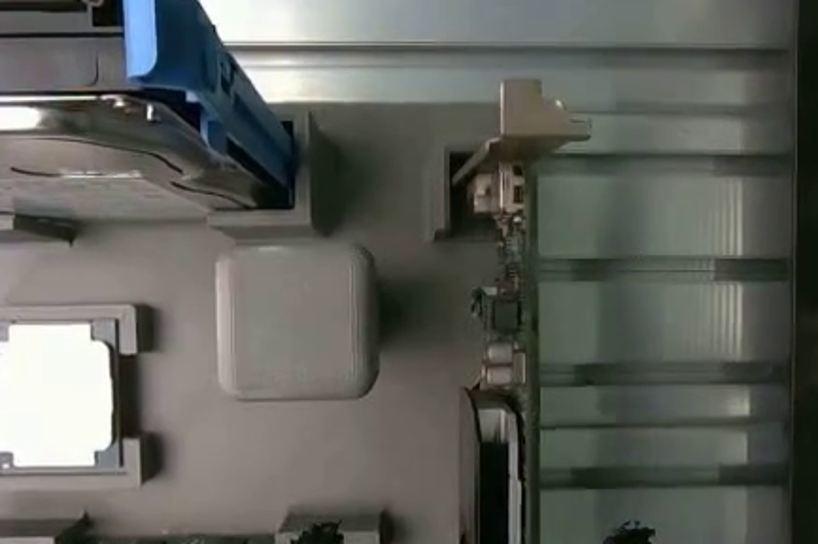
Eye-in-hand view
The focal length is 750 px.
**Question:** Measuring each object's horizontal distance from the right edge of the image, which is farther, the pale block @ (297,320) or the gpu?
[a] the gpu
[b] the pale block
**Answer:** b

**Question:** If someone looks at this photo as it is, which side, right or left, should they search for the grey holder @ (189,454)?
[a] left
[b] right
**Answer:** a

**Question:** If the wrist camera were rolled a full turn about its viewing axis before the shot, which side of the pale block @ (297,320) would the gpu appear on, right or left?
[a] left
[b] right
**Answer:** b

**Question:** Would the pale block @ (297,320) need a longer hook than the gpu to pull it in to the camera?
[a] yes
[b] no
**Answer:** b

